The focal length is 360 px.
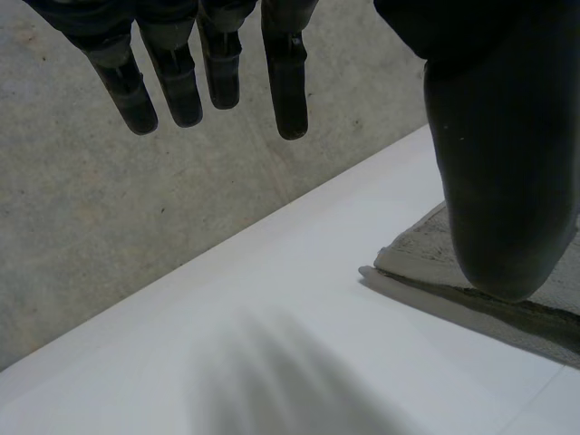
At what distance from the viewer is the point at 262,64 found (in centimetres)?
64.4

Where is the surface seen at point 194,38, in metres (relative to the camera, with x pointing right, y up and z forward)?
(-0.162, 0.306, 0.594)

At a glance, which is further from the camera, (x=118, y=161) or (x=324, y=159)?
(x=324, y=159)

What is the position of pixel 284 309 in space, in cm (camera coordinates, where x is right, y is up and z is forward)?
(-0.7, -9.0, 36.1)

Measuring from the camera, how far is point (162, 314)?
1.568ft

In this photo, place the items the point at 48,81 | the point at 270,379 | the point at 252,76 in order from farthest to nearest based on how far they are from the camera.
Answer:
the point at 252,76 > the point at 48,81 > the point at 270,379

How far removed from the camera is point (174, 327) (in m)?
0.43

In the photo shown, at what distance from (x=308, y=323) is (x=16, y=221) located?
476 millimetres

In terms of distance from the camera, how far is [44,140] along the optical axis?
52.5 cm

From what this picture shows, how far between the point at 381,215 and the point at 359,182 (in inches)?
6.95

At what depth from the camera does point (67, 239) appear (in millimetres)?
551

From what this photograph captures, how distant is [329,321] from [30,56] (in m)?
0.56

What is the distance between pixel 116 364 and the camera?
405 millimetres

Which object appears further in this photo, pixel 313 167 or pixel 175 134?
pixel 313 167

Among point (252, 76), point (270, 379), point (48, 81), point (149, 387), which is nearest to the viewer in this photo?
point (270, 379)

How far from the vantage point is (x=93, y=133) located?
0.55 meters

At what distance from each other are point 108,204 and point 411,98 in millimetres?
651

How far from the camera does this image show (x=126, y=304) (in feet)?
1.85

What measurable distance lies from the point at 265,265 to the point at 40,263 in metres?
0.35

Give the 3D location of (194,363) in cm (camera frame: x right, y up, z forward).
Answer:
(-9.4, -14.0, 34.5)

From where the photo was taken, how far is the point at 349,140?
0.73m

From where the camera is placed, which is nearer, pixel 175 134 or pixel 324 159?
pixel 175 134

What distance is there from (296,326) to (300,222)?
0.26 m
